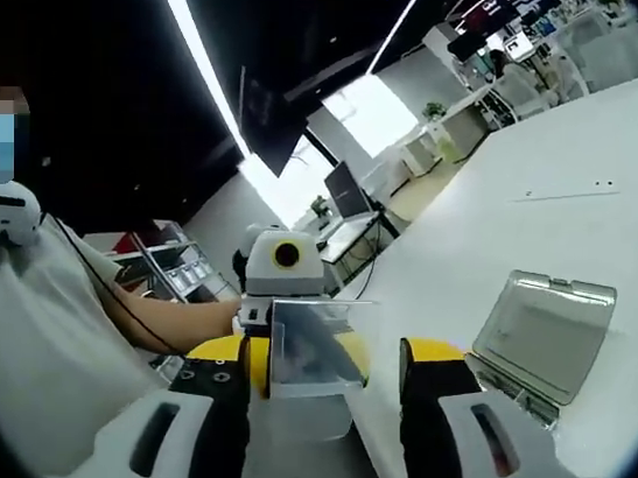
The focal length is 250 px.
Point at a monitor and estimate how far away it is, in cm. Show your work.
Location: (345, 190)
Edges: (334, 168), (357, 214)
Apparent span = sqrt((357 - 334)^2 + (214 - 168)^2) = 51 px
Real span: about 21.9 cm
Depth = focal length * real span / apparent span = 250 * 21.9 / 51 = 107.4 cm
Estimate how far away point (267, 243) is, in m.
0.228
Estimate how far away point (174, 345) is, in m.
0.297
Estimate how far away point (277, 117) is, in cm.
84.0
